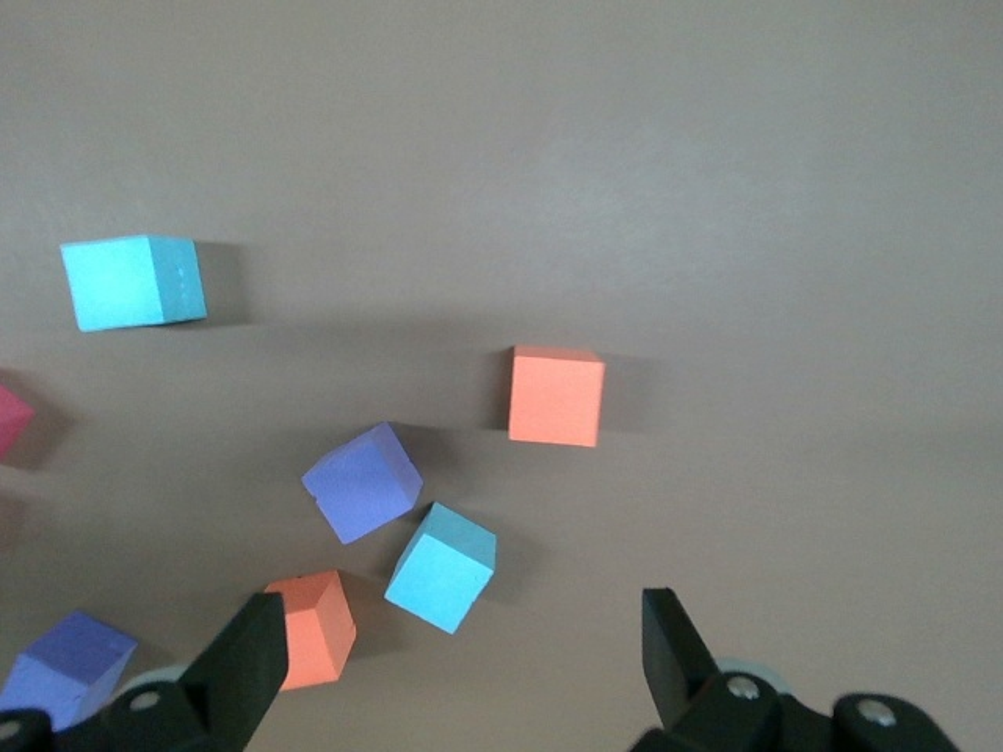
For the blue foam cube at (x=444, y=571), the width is 2.5 in.
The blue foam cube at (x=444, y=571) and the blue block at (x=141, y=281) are 11.5 in apart.
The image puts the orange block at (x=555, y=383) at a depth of 16.1 in.
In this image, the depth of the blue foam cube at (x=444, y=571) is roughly 17.4 in.
